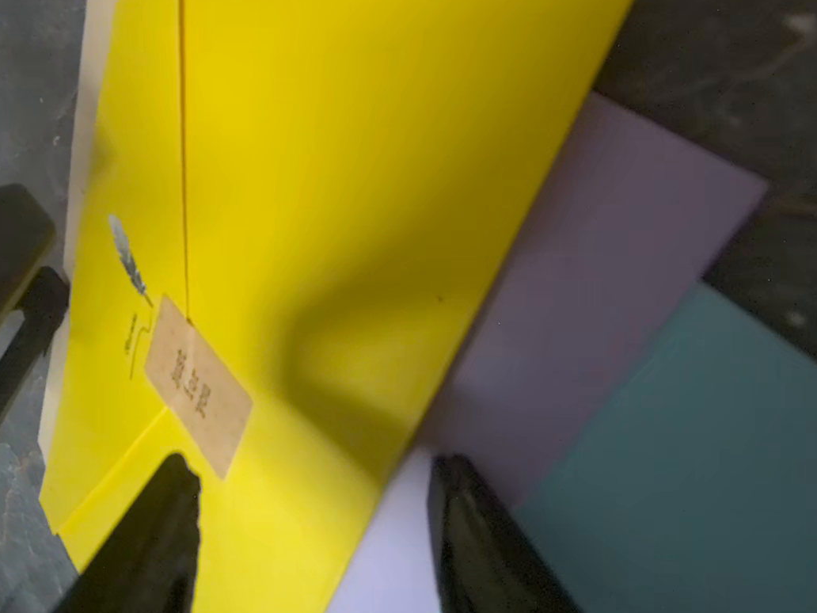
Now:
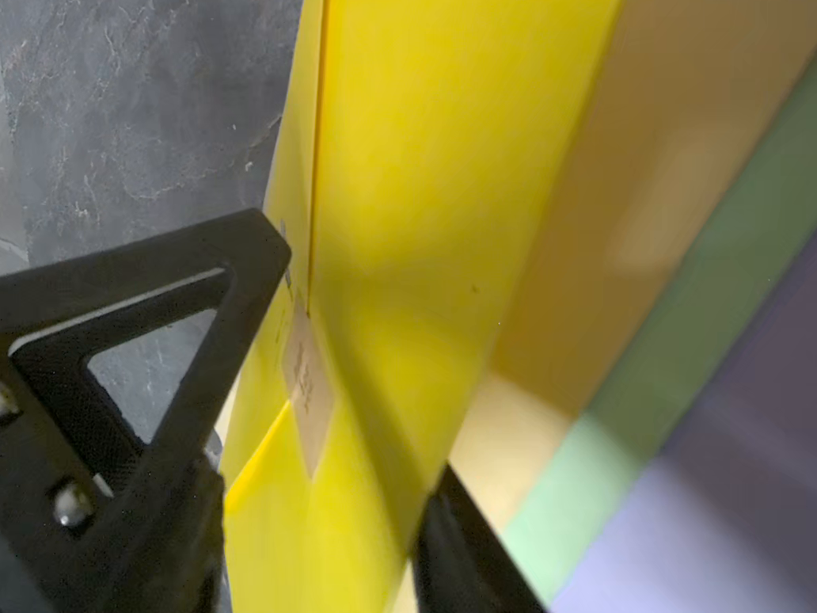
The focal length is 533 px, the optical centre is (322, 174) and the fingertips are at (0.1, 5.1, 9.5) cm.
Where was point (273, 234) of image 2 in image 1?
[33, 206]
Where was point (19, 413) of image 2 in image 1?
out of view
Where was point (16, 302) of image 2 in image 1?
out of view
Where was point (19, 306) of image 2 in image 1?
out of view
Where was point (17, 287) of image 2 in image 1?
out of view
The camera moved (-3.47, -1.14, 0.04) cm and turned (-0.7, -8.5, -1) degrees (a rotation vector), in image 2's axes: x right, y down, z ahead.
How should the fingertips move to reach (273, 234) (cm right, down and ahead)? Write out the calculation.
Match in image 1: (33, 206)
Lens distortion: small
Corrected for the turn = (33, 206) rotated by (0.7, 8.5, 1) degrees = (128, 194)
Parallax in x = 128 - 273 = -145 px
Pixels from centre = 128 - 322 = -194 px
Depth = (focal length × move right - pixels from centre × move ahead) / parallax = (533 × (-3.47) - (-194) × 0.04) / (-145) = (-1849.51 - (-7.76)) / (-145) = -1841.75 / (-145) = 12.7 cm
Right of the camera = (x - centre x) × depth / focal length = (273 - 322) × 12.7 / 533 = -1.2 cm
Down from the camera = (y - centre y) × depth / focal length = (234 - 174) × 12.7 / 533 = 1.4 cm
Offset = (right, down, depth) - fingertips = (-1.2, 1.4, 12.7) - (0.1, 5.1, 9.5) = (-1.3, -3.7, 3.2) cm
Between the fingers? no
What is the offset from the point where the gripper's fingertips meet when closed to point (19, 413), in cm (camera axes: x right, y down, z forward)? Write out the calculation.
Match in image 1: out of view, so can't triangulate
Depth by eye ≈ 9.5 cm
Right of the camera ≈ -5.4 cm
Down from the camera ≈ 4.0 cm
Offset = (right, down, depth) - fingertips = (-5.4, 4.0, 9.5) - (0.1, 5.1, 9.5) = (-5.5, -1.1, 0.0) cm
Between the fingers? no
